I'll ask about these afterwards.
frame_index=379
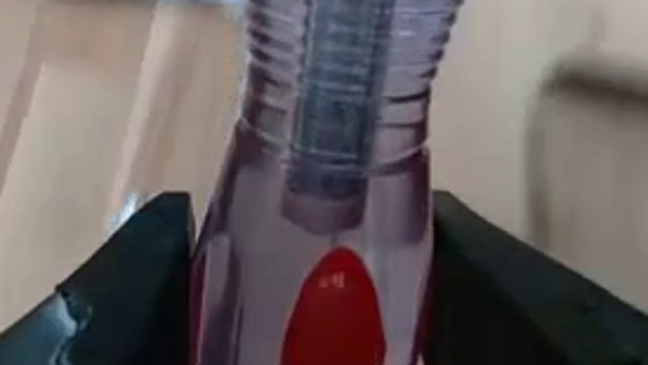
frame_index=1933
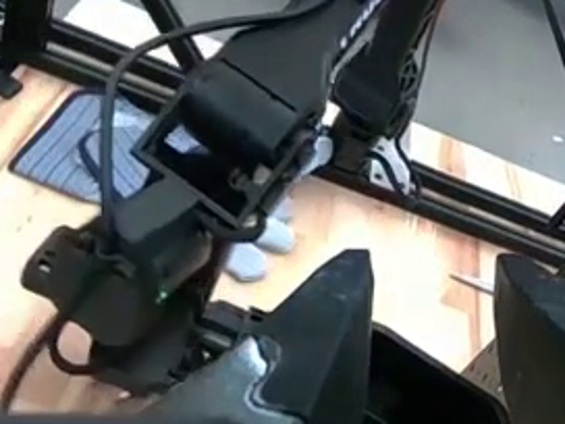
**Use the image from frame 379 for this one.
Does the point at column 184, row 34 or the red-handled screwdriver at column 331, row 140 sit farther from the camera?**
That's the point at column 184, row 34.

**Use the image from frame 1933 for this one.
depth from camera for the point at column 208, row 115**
About 38.5 centimetres.

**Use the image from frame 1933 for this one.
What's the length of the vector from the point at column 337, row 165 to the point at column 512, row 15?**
293.8 centimetres or so.

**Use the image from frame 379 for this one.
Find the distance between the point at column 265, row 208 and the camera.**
The camera is 8.8 centimetres from the point at column 265, row 208.

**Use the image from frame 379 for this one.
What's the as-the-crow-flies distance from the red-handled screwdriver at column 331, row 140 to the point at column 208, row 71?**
Approximately 26.8 centimetres.

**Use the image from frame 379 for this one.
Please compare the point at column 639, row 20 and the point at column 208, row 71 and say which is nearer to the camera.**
The point at column 208, row 71 is nearer the lens.

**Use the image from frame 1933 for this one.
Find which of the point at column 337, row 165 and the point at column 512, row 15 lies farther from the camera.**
The point at column 512, row 15 is further.

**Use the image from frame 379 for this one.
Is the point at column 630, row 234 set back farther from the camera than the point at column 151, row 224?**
yes

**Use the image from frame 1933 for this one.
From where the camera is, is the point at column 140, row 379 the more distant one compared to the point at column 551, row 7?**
no

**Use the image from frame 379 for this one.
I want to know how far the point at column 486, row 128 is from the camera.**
That's 36.4 centimetres.

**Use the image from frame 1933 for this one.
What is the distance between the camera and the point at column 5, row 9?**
Estimated at 70.0 centimetres.

